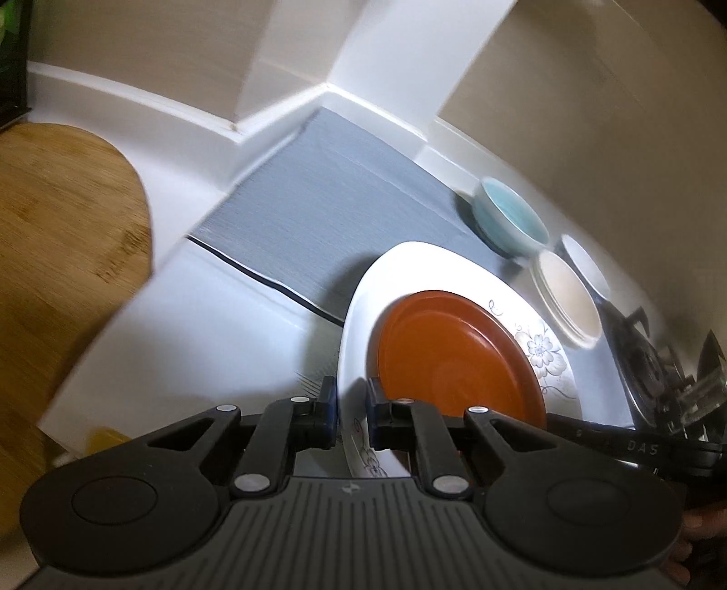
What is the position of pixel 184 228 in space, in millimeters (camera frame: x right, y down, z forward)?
(-124, -55, 220)

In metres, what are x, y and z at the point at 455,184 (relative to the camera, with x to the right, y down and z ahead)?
(0.157, -0.185, 0.483)

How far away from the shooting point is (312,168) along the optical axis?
30.3 centimetres

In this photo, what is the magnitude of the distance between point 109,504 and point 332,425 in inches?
2.85

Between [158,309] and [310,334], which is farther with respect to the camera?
[310,334]

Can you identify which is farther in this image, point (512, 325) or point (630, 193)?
point (630, 193)

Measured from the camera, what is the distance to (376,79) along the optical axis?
1.179 feet

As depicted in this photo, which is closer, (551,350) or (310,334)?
(310,334)

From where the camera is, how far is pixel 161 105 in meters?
0.205

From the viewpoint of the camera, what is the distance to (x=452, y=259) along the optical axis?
0.800 feet

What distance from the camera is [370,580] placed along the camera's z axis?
1.44 inches

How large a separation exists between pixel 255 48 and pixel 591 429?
34.8 centimetres

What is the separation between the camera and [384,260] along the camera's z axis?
0.701 ft

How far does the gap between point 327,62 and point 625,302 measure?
82.2 centimetres

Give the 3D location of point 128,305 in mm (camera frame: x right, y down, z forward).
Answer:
(-120, 1, 151)

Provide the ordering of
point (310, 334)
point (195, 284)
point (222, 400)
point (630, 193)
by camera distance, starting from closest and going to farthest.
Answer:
point (222, 400), point (195, 284), point (310, 334), point (630, 193)

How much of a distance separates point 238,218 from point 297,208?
5.5 centimetres

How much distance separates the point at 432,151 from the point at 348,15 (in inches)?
11.87

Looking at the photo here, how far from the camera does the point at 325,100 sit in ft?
1.230

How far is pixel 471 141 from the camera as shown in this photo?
51.4 centimetres

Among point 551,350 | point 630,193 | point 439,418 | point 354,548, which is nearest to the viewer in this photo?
point 354,548

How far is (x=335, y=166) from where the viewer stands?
325mm

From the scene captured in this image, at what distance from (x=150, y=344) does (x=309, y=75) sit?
1.029 ft
